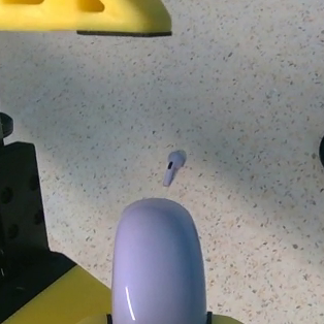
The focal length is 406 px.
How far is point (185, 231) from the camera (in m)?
0.086
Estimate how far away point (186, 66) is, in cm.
41.2
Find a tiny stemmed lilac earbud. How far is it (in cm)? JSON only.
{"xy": [174, 166], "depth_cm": 37.0}
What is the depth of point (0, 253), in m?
0.157
